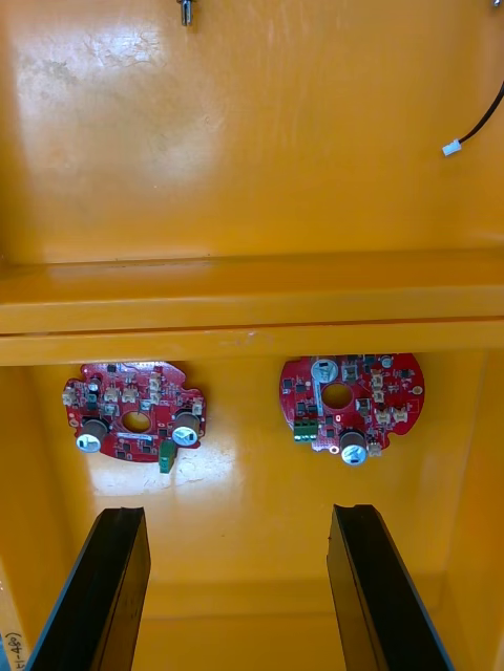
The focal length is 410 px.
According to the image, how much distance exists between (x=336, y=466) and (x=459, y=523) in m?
0.11

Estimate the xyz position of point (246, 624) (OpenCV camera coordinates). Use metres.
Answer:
(0.004, 0.251, 0.341)

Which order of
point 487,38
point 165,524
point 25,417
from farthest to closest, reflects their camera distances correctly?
point 165,524
point 25,417
point 487,38

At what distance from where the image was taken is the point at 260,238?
0.24m

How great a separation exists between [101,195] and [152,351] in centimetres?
10.1

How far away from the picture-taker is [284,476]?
29.9 centimetres

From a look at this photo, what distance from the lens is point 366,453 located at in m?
0.26

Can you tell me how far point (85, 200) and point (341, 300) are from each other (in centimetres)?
15.4

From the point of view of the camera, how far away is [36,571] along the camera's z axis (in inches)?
10.96

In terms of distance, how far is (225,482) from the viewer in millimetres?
301

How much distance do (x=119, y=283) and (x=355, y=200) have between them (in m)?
0.14

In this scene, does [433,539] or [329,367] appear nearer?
[329,367]

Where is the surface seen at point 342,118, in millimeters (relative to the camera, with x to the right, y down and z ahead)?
(54, -110, 219)

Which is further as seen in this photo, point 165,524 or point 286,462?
point 165,524

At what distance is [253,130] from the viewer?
22.1 cm

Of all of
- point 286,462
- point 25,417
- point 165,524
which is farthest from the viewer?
point 165,524

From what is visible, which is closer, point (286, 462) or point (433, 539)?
point (286, 462)

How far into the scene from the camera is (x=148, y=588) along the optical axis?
338 millimetres

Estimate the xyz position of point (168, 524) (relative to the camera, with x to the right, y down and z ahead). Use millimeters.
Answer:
(-56, 153, 315)

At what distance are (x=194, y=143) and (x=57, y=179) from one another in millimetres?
80

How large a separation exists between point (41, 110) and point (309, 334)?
0.18m

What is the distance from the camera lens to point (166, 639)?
1.098 ft

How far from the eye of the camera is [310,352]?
19.5 centimetres
